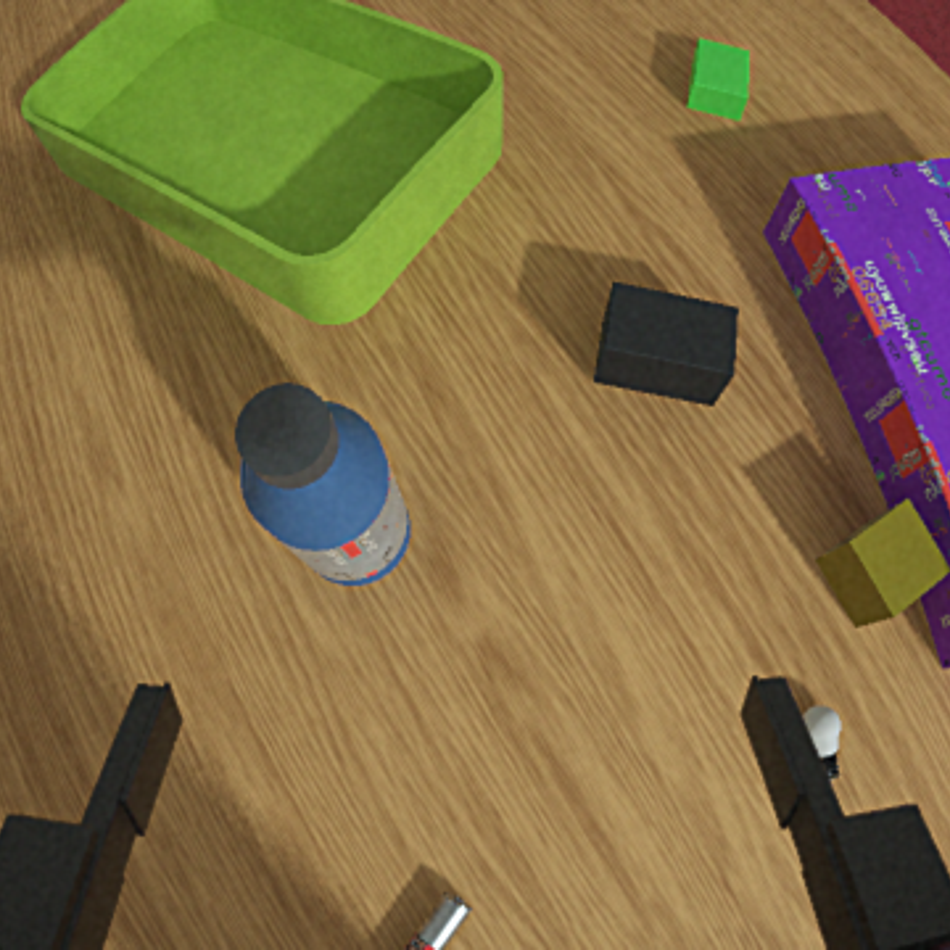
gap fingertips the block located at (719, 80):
419 mm
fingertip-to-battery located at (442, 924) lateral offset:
5 mm left
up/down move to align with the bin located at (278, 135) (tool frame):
66 mm up
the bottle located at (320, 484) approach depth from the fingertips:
116 mm
